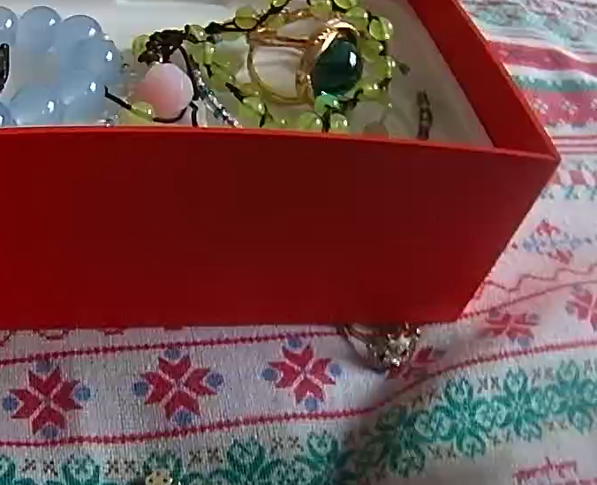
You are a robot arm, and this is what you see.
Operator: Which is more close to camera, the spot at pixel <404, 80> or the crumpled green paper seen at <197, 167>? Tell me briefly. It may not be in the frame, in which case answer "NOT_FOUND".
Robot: NOT_FOUND
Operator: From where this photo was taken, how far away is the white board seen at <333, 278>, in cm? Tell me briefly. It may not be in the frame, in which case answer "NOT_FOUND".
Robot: NOT_FOUND
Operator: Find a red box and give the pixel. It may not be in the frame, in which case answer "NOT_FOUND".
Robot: <98, 230>
